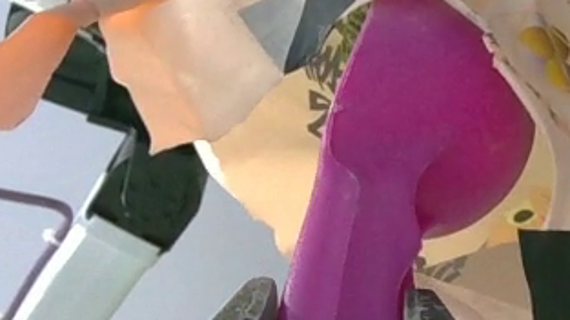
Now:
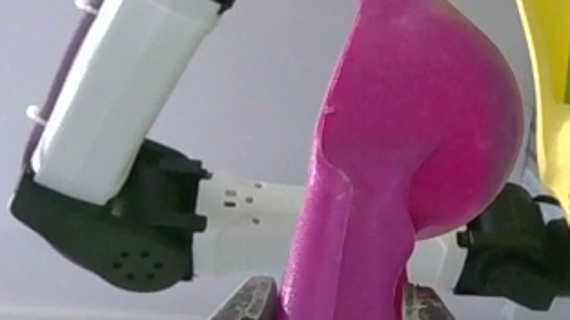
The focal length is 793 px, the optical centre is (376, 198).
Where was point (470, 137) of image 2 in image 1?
moved
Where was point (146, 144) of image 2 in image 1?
out of view
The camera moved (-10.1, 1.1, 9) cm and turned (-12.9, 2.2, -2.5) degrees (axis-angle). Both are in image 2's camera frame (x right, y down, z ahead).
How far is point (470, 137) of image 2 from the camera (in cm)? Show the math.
In image 1: it moved, so can't triangulate
Estimated depth: about 17.2 cm
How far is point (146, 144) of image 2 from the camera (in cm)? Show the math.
In image 1: out of view, so can't triangulate
Estimated depth: about 55.2 cm
